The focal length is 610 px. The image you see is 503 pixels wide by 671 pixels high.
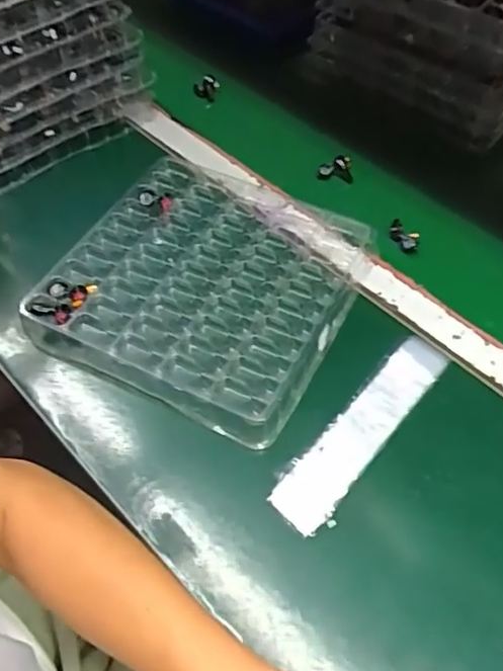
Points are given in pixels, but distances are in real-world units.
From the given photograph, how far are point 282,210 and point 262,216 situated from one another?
0.024 metres

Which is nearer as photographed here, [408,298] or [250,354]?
[250,354]

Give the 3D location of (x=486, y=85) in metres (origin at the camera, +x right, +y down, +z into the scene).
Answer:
(0.261, -0.278, 0.694)

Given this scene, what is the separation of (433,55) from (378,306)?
32.4cm

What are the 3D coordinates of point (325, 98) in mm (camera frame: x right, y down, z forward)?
(99, -318, 835)

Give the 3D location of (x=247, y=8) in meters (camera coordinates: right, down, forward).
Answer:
(-0.006, -0.470, 0.896)

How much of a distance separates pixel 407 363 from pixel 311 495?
0.149 meters

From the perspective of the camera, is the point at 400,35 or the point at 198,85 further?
the point at 198,85

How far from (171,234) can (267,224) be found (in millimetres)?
98

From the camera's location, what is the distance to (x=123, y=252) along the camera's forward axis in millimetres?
592

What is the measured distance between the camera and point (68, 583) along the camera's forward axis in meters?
0.390

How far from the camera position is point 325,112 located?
0.847 meters

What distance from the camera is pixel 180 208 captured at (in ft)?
2.065

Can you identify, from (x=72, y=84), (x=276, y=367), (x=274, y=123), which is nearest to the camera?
(x=276, y=367)

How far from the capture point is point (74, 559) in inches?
15.46

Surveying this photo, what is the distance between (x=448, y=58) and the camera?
2.290 feet

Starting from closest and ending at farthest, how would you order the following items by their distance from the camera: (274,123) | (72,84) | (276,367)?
(276,367), (72,84), (274,123)

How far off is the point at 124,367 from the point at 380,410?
0.710 ft

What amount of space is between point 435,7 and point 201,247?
0.373m

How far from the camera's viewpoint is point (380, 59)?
0.733 metres

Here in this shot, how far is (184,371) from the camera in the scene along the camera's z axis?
512 millimetres

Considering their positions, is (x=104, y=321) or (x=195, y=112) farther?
(x=195, y=112)

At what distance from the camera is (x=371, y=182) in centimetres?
67.9
